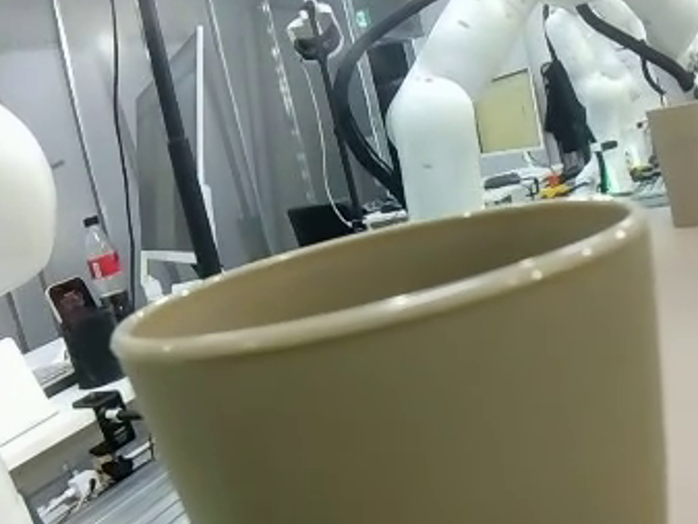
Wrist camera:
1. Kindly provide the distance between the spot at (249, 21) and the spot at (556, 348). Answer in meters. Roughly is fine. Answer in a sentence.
The distance is about 5.0 meters.
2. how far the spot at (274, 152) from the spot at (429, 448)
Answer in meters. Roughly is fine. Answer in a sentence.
The distance is about 4.9 meters.
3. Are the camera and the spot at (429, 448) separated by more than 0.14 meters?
No
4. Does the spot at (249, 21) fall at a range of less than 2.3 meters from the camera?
No
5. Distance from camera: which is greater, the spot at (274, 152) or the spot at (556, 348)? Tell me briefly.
the spot at (274, 152)
